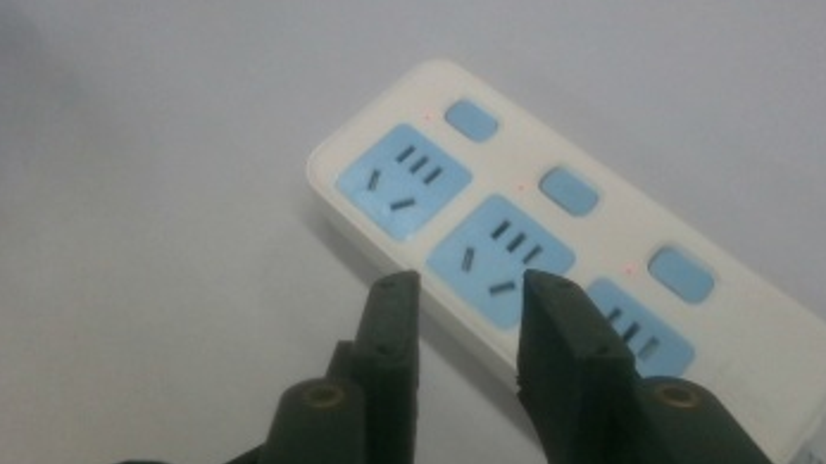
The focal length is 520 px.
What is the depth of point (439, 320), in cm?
17.2
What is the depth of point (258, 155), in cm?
21.3
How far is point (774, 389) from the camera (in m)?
0.139
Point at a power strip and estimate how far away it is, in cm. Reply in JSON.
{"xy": [458, 189], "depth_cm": 16.9}
